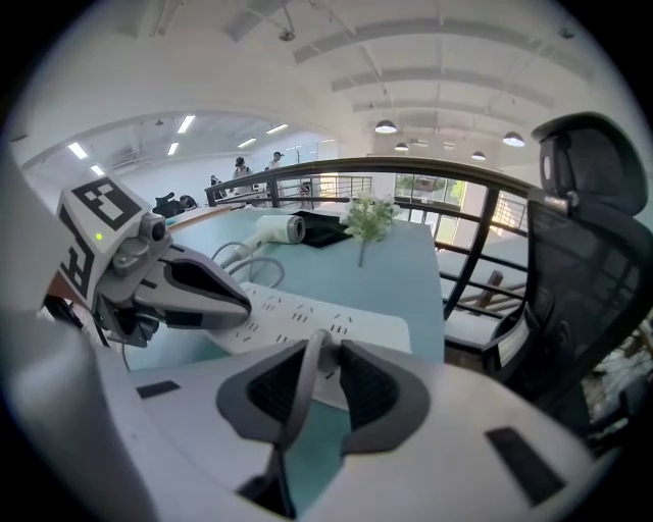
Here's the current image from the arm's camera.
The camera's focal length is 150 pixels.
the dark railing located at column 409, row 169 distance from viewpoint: 0.624 metres
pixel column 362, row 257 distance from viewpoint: 0.323 metres
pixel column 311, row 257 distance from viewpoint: 0.332 metres
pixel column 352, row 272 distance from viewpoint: 0.278 metres
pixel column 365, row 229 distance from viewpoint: 0.394 metres
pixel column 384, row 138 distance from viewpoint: 4.594 metres
